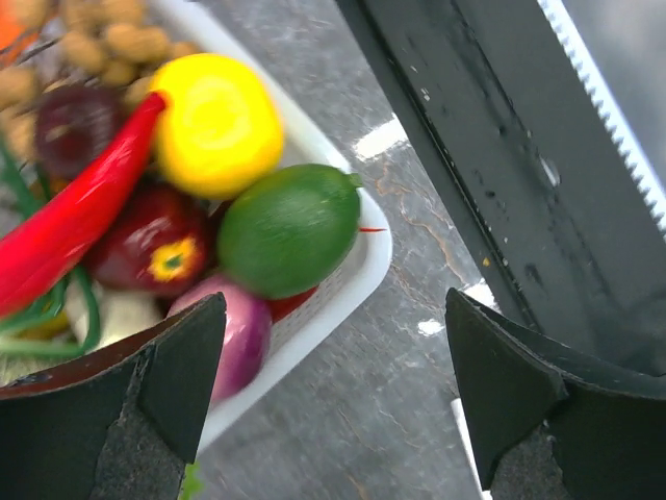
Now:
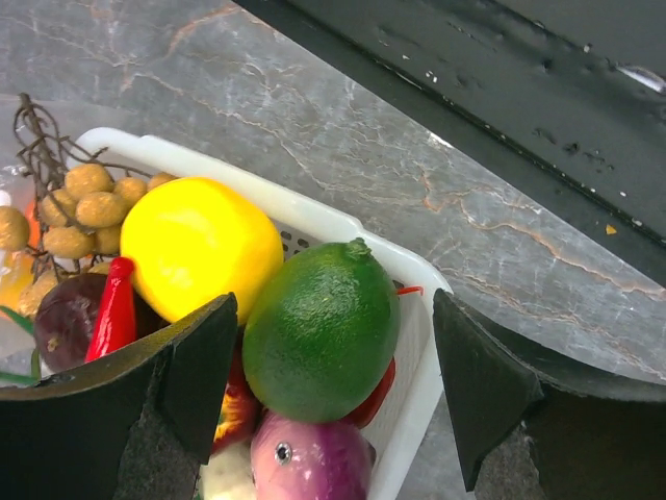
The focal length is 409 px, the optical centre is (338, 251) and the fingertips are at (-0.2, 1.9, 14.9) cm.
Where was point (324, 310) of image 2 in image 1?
[316, 210]
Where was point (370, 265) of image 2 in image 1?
[356, 196]
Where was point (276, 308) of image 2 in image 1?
[274, 195]
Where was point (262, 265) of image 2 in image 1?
[269, 161]
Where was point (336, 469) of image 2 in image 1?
[251, 340]
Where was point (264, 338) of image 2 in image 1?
[255, 213]
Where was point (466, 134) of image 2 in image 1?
[427, 149]
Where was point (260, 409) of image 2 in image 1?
[209, 270]
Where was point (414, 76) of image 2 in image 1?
[412, 86]
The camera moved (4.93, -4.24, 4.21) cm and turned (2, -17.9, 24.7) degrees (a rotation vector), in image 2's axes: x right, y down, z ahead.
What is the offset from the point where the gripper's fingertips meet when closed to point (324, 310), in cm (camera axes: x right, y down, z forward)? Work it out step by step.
Match in image 1: (316, 210)
Lens distortion: small
Without the rotation = (316, 210) rotated by (-2, 17.9, -24.7) degrees = (429, 209)
Disparity in x = 429 − 324 = 105 px
Pixels from centre = 429 − 338 = 91 px
Depth = (focal length × move right − pixels from centre × move ahead) / disparity = (409 × 4.93 − 91 × 4.21) / 105 = (2016.37 − 383.11) / 105 = 1633.26 / 105 = 15.6 cm
Right of the camera = (x − centre x) × depth / focal length = (324 − 338) × 15.6 / 409 = -0.5 cm
Down from the camera = (y − centre y) × depth / focal length = (310 − 251) × 15.6 / 409 = 2.3 cm
From the fingertips = (right, down, depth) − fingertips = (-0.5, 2.3, 15.6) − (-0.2, 1.9, 14.9) = (-0.3, 0.4, 0.7) cm
Would the fingertips close on that exact spot? yes
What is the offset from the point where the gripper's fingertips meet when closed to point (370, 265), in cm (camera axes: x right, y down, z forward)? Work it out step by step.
Match in image 1: (356, 196)
Lens distortion: small
Without the rotation = (356, 196) rotated by (-2, 17.9, -24.7) degrees = (462, 177)
Disparity in x = 462 − 370 = 92 px
Pixels from centre = 462 − 338 = 124 px
Depth = (focal length × move right − pixels from centre × move ahead) / disparity = (409 × 4.93 − 124 × 4.21) / 92 = (2016.37 − 522.04) / 92 = 1494.33 / 92 = 16.2 cm
Right of the camera = (x − centre x) × depth / focal length = (370 − 338) × 16.2 / 409 = 1.3 cm
Down from the camera = (y − centre y) × depth / focal length = (265 − 251) × 16.2 / 409 = 0.6 cm
From the fingertips = (right, down, depth) − fingertips = (1.3, 0.6, 16.2) − (-0.2, 1.9, 14.9) = (1.5, -1.3, 1.3) cm
Would the fingertips close on that exact spot? no
